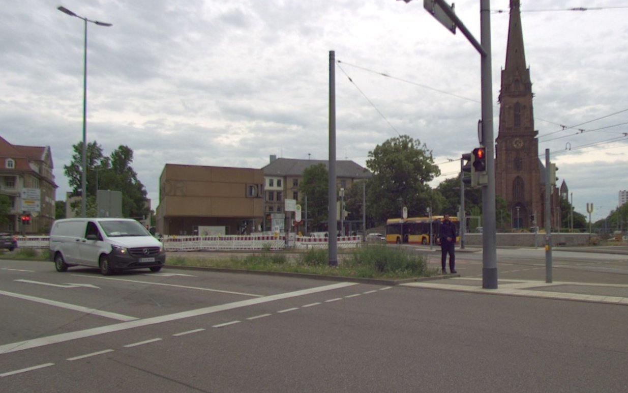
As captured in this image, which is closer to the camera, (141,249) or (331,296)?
(331,296)

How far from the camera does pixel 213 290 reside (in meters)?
11.9

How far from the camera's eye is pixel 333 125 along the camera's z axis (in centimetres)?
1698

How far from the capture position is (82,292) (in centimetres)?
1236

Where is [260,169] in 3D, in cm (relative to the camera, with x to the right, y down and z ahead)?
(-519, -253, 5178)

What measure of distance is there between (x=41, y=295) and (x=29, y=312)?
2.86m

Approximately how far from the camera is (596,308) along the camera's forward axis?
25.6ft

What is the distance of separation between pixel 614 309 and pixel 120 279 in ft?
41.9

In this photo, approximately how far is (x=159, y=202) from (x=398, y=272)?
157 ft

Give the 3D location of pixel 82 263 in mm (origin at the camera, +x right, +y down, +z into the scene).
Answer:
(-7764, 2227, 18168)

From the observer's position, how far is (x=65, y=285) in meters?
14.3

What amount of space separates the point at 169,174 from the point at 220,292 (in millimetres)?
39501

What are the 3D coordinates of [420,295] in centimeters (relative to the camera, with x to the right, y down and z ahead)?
(212, 191, 986)

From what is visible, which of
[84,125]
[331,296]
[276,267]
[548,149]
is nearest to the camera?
[331,296]

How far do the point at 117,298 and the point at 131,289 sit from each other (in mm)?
1306

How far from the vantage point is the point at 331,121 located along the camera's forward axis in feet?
55.5

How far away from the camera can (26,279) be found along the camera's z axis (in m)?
16.4

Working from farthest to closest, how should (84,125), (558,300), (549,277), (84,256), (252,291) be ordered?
(84,125)
(84,256)
(549,277)
(252,291)
(558,300)

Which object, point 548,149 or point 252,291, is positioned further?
point 548,149

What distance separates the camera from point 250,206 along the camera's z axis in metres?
51.2

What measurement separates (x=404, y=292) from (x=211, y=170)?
137 ft

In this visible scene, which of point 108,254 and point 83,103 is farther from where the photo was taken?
point 83,103

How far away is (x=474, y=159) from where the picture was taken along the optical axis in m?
11.4
